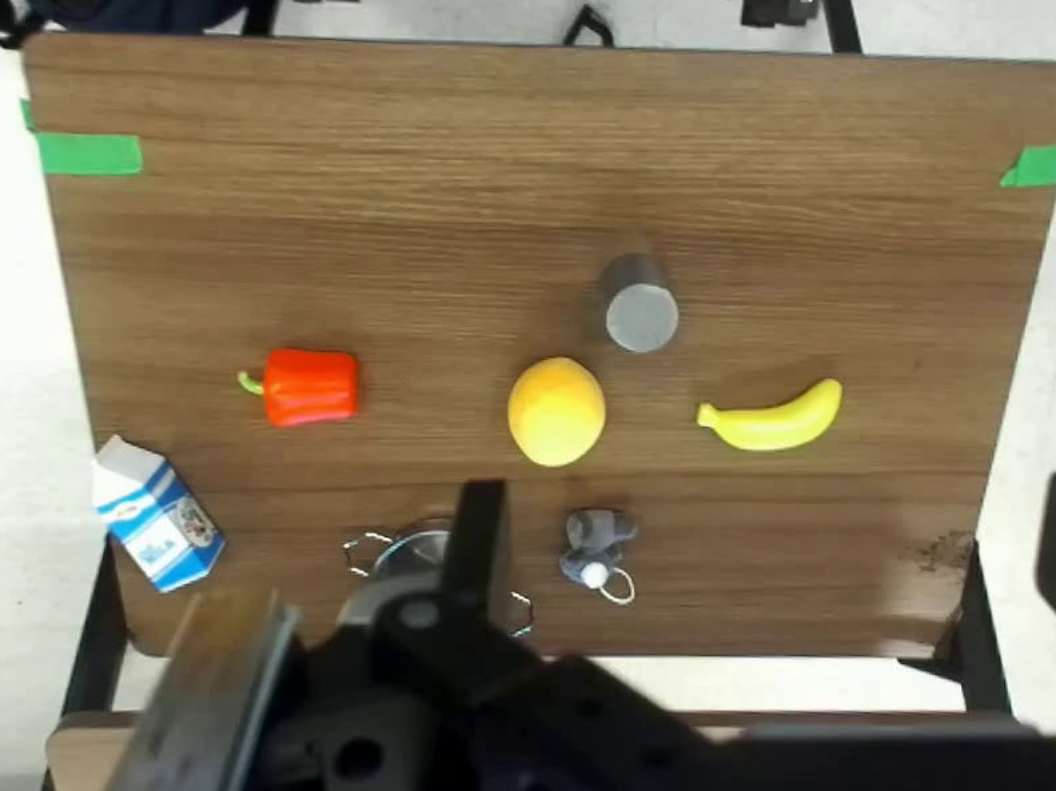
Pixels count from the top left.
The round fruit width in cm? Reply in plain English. It's about 6.6 cm across.
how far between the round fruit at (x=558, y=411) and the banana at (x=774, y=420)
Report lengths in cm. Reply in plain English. roughly 15.4 cm
